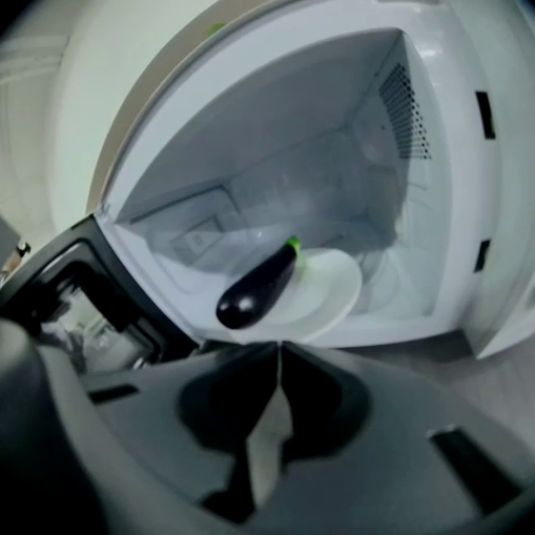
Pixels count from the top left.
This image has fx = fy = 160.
The eggplant measures 38 mm across.
